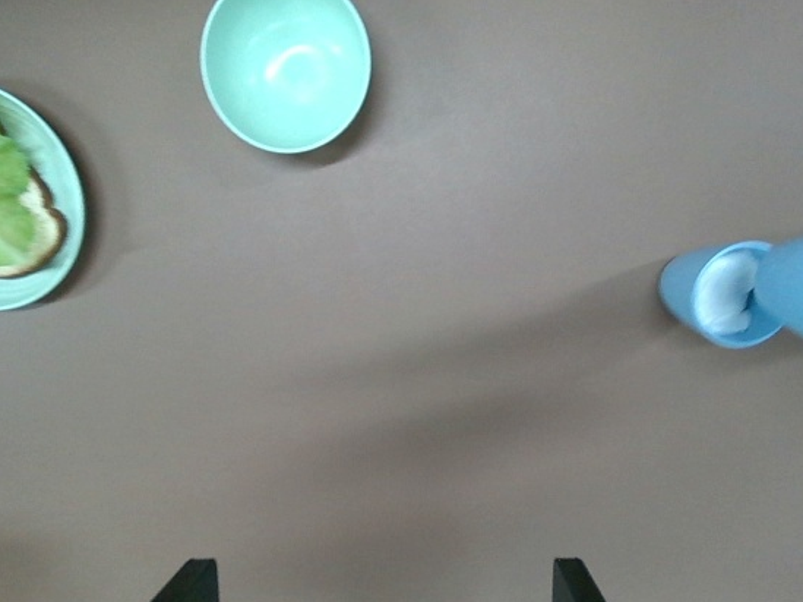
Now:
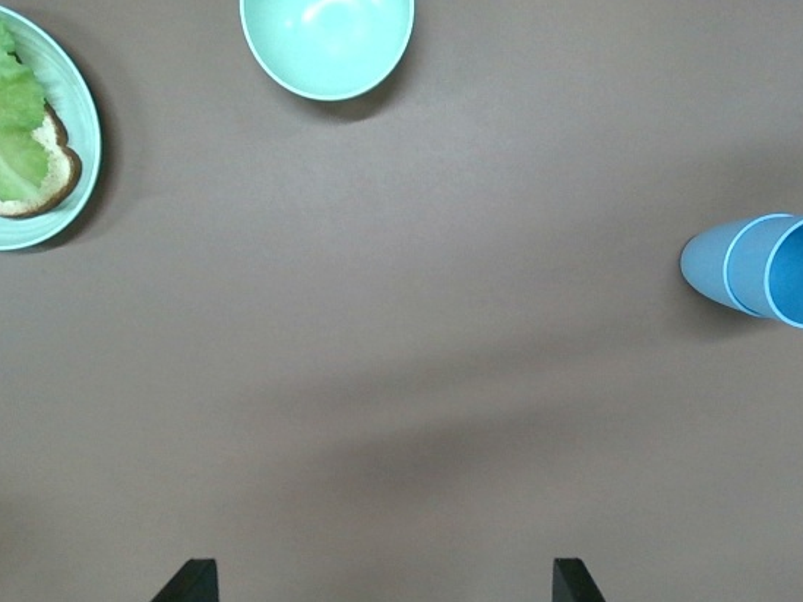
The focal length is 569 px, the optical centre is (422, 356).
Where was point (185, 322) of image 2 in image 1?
[175, 368]
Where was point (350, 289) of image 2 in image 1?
[331, 328]
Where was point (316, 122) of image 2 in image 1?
[287, 169]
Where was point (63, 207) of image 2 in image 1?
[54, 265]
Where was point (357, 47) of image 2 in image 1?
[321, 95]
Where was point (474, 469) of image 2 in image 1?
[464, 496]
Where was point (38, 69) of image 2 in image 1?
[21, 136]
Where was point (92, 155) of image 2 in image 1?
[77, 215]
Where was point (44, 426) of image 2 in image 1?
[52, 471]
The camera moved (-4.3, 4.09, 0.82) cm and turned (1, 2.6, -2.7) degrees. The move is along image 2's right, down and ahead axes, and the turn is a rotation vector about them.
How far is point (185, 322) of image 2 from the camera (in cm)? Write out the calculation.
Match in image 1: (175, 368)
Lens distortion: small
With the camera's turn undone = (175, 368) rotated by (-1, -2.6, 2.7) degrees = (143, 366)
Parallax in y = 366 - 322 = 44 px
Pixels from centre = 366 - 356 = 10 px
Depth = (focal length · move down - pixels from centre · move ahead) / parallax = (569 · 4.09 - 10 · 0.82) / 44 = (2327.21 - 8.2) / 44 = 2319.01 / 44 = 52.7 cm
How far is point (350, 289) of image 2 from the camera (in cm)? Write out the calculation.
Match in image 1: (331, 328)
Lens distortion: small
With the camera's turn undone = (331, 328) rotated by (-1, -2.6, 2.7) degrees = (306, 333)
Parallax in x = 306 - 350 = -44 px
Pixels from centre = 306 - 422 = -116 px
Depth = (focal length · move right - pixels from centre · move ahead) / parallax = (569 · (-4.3) - (-116) · 0.82) / (-44) = (-2446.7 - (-95.12)) / (-44) = -2351.58 / (-44) = 53.4 cm
